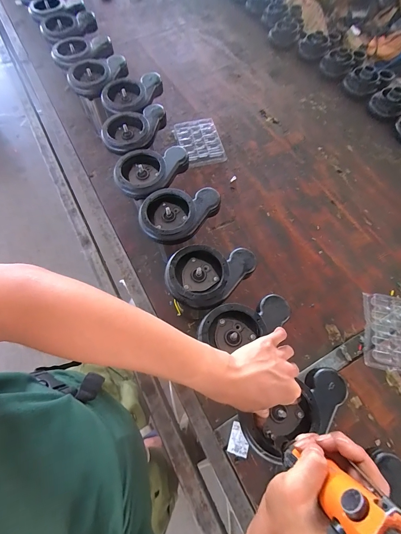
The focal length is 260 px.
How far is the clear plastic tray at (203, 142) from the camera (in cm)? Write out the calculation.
Opposite edges: (191, 120), (206, 165)
Physical size ≈ 15.0 cm
Apparent size = √((206 − 191)² + (165 − 120)²) = 47 px
Depth = focal length × physical size / apparent size = 260 × 15.0 / 47 = 83.0 cm
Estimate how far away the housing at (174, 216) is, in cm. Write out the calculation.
Opposite edges: (138, 211), (218, 211)
Physical size ≈ 16.5 cm
Apparent size = 218 − 138 = 80 px
Depth = focal length × physical size / apparent size = 260 × 16.5 / 80 = 53.6 cm
